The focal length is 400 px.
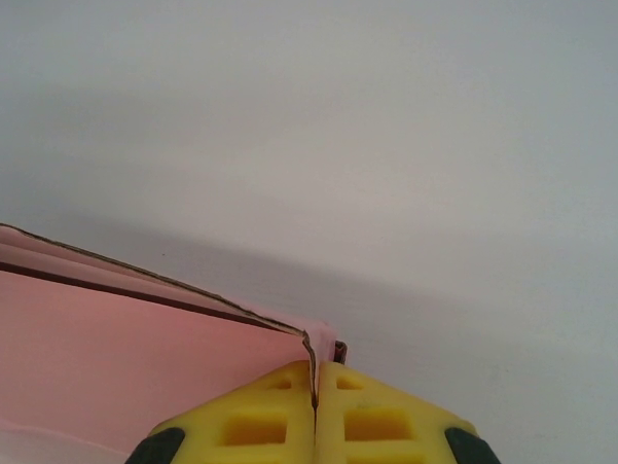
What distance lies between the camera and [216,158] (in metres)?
0.296

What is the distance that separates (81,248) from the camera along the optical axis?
255mm

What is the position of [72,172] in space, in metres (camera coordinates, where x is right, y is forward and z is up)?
(-0.179, 0.301, 0.045)

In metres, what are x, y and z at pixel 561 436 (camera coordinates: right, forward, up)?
(0.109, 0.171, -0.088)

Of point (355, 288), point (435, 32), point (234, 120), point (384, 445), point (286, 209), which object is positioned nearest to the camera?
point (384, 445)

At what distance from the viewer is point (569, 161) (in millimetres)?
266

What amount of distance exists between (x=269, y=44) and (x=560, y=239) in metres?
0.306

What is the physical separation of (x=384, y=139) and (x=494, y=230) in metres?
0.104

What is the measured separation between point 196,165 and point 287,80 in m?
0.118

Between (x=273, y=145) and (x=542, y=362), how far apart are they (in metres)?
0.217

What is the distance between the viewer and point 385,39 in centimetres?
37.7

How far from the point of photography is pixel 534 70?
0.330 m

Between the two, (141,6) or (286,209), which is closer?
(286,209)

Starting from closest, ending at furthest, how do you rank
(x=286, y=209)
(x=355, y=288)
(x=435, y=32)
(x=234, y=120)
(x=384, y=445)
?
(x=384, y=445) < (x=355, y=288) < (x=286, y=209) < (x=234, y=120) < (x=435, y=32)

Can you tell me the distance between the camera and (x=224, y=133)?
0.314m

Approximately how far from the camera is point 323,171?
280 mm

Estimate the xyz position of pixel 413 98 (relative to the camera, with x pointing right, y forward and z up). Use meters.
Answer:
(0.084, 0.320, 0.107)

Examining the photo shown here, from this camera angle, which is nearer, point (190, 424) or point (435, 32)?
point (190, 424)

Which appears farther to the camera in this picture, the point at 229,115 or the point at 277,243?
the point at 229,115

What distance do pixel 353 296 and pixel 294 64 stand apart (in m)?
0.240

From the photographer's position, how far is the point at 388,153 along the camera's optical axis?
0.932ft

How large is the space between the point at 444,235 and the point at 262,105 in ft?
0.605

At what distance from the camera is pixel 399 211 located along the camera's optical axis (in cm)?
25.3
